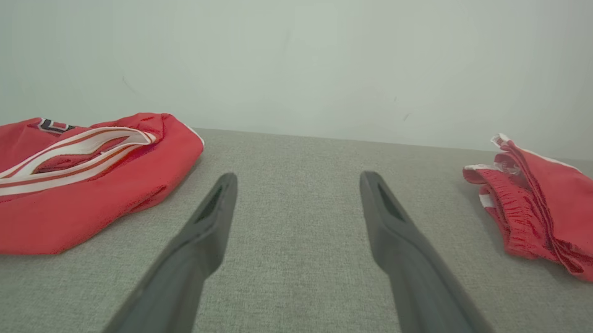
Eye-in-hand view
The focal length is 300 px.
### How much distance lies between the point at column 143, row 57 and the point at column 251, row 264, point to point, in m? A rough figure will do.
0.55 m

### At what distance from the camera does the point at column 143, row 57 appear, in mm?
611 mm

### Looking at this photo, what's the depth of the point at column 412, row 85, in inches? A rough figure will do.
25 in

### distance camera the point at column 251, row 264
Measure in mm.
244 mm

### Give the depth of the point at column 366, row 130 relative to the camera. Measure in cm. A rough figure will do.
68 cm

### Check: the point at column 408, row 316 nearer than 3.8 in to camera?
yes

